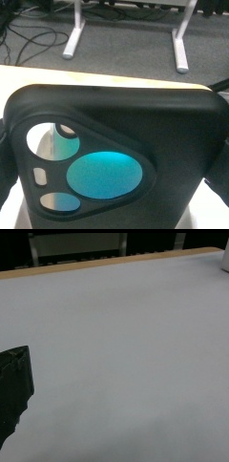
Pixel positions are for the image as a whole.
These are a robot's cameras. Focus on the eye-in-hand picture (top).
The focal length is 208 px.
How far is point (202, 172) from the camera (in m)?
0.08
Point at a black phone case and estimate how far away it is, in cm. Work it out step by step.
Location: (114, 157)
Edges: (15, 156), (215, 156)
Span in pixels = 215 - 15 = 200 px
Actual span ≈ 7.5 cm
Depth = focal length × actual span / span in pixels = 208 × 7.5 / 200 = 7.8 cm
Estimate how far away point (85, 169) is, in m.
0.08
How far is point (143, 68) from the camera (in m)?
1.35
